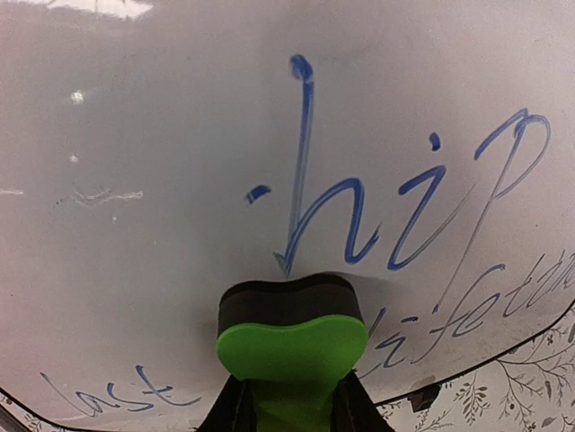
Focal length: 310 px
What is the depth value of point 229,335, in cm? 6.9
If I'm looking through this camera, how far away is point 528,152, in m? 0.073
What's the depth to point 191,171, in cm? 6.2
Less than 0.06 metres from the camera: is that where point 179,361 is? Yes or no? No
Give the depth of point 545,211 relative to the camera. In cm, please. 9.2
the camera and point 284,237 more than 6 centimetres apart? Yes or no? Yes
